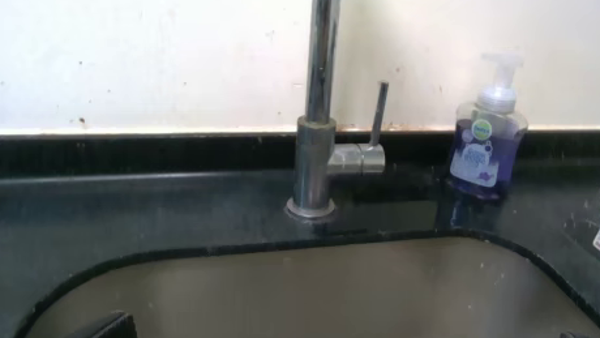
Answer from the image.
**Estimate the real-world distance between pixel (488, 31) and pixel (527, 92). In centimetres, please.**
11.1 centimetres

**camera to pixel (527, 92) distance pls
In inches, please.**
22.2 inches

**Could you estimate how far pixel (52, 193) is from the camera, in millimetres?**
458 millimetres

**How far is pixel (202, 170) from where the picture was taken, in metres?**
0.508 metres

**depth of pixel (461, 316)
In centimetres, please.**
45.4 centimetres

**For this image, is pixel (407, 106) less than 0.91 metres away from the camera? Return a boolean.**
true

